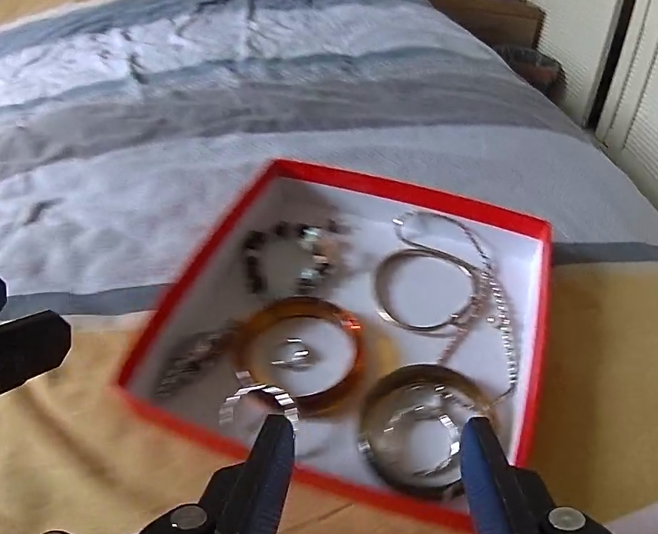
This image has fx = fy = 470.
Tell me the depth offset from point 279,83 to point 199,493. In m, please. -0.334 m
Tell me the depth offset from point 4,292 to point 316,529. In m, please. 0.044 m
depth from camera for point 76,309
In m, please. 0.294 m
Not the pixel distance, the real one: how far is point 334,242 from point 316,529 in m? 0.191 m
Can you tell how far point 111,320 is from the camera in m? 0.288 m
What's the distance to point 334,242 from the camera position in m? 0.328 m
